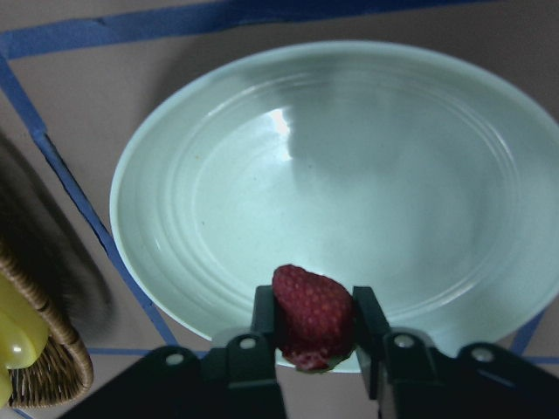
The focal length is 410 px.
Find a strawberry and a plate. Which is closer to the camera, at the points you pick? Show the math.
Strawberry: pixel (315, 327), depth ≈ 12.8 cm
Plate: pixel (390, 168), depth ≈ 16.6 cm
Depths: 12.8 < 16.6
Closer to the camera: strawberry
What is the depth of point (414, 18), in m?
0.131
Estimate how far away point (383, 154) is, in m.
0.162
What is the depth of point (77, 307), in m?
0.276
